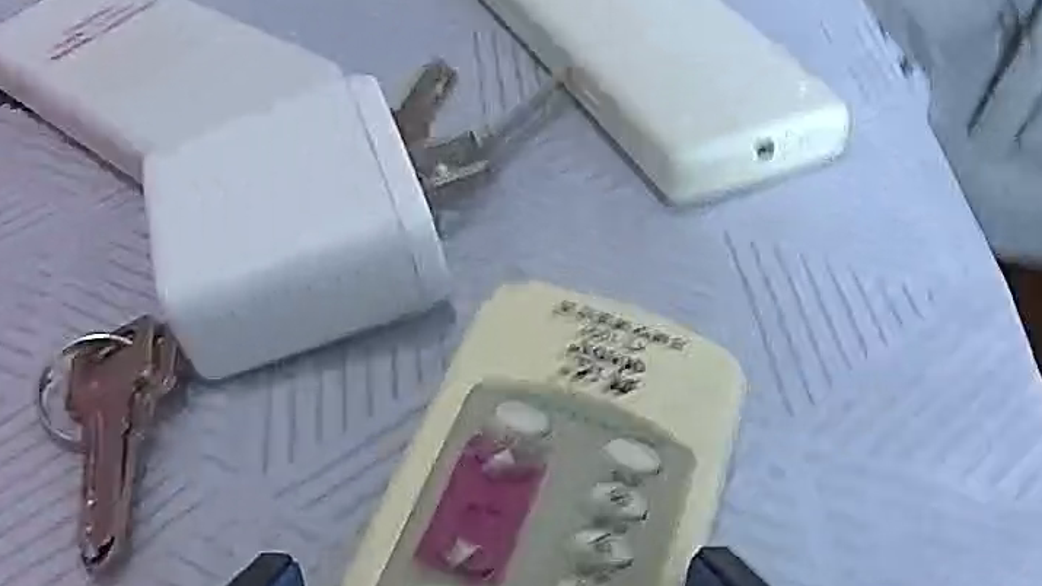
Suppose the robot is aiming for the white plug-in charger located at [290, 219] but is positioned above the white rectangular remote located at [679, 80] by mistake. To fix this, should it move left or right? left
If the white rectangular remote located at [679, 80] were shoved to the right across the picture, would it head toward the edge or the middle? the edge
